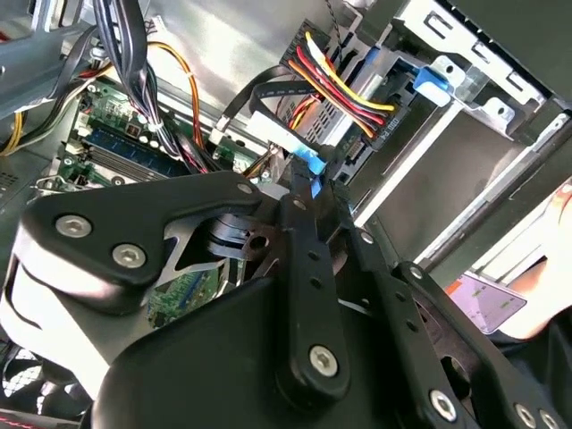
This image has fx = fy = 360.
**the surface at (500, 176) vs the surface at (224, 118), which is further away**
the surface at (224, 118)

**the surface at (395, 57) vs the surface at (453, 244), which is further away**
the surface at (453, 244)

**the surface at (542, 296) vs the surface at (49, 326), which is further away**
the surface at (542, 296)

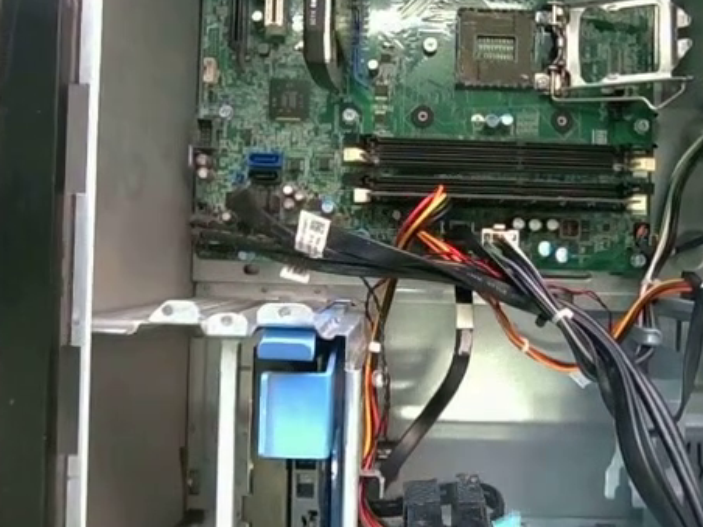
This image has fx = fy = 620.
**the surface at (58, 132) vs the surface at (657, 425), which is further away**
the surface at (657, 425)

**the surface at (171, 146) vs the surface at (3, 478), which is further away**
the surface at (171, 146)

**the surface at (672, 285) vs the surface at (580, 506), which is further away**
the surface at (580, 506)

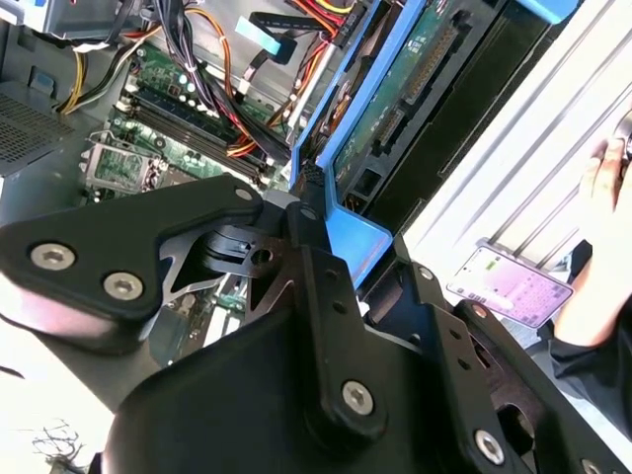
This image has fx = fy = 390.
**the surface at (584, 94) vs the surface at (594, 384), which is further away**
the surface at (594, 384)

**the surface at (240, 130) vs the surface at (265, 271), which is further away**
the surface at (240, 130)

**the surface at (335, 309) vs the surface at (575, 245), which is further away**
the surface at (575, 245)

